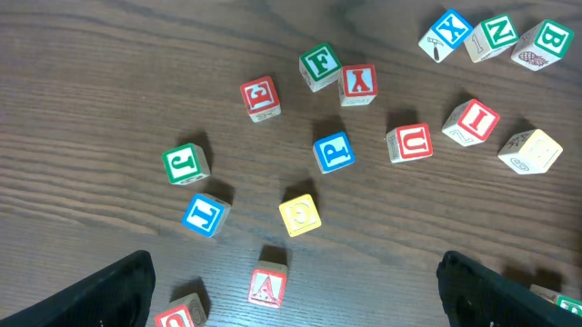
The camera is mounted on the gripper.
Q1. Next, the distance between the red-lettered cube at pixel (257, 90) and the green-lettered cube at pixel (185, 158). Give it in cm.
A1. 9.1cm

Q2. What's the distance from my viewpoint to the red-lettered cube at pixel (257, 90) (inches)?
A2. 10.7in

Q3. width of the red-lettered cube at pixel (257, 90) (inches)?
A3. 1.1in

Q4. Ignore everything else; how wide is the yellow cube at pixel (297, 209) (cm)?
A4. 3.0cm

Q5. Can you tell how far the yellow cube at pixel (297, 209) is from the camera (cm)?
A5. 26.2cm

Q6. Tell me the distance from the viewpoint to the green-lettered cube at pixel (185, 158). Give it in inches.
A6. 10.5in

